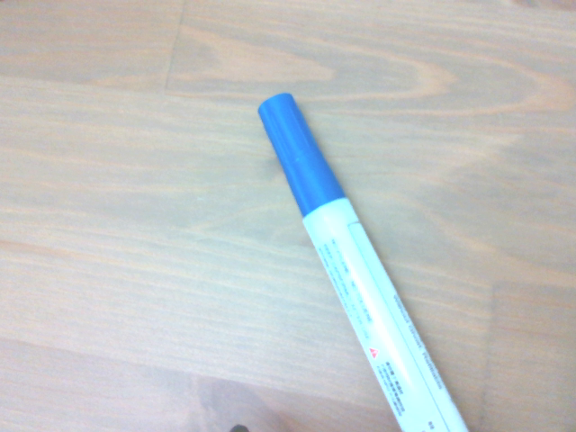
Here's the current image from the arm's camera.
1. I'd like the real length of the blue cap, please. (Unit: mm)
39mm
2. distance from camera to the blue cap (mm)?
168mm
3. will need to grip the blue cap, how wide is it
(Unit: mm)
13mm
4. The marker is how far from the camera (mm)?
153mm
